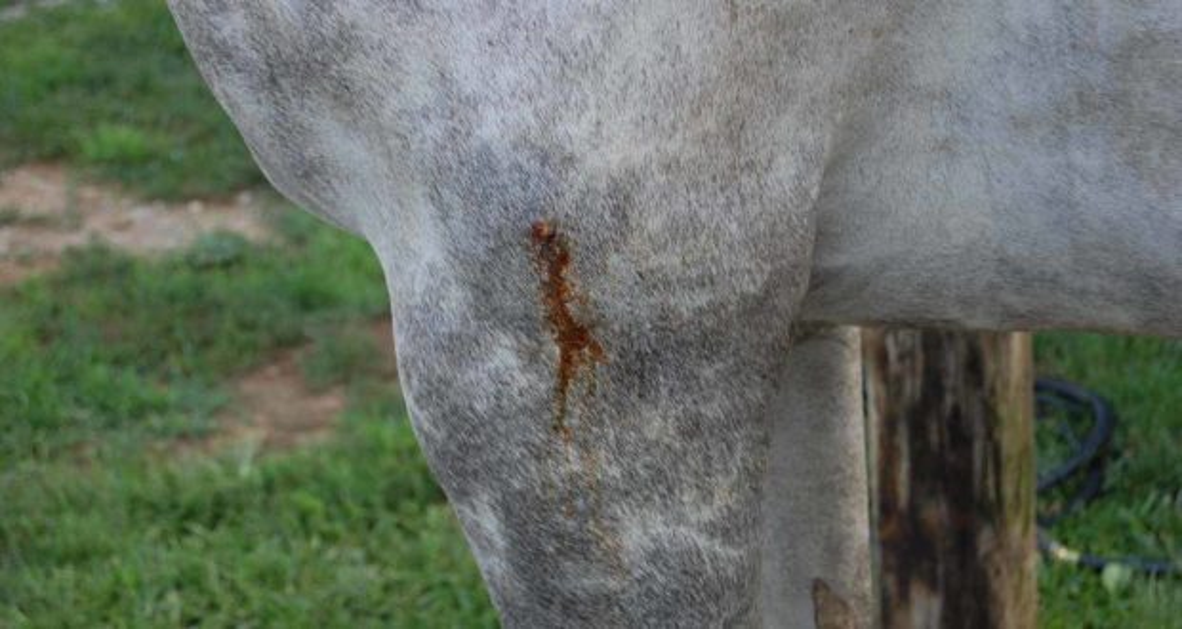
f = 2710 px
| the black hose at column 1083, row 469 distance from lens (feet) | 12.9 |
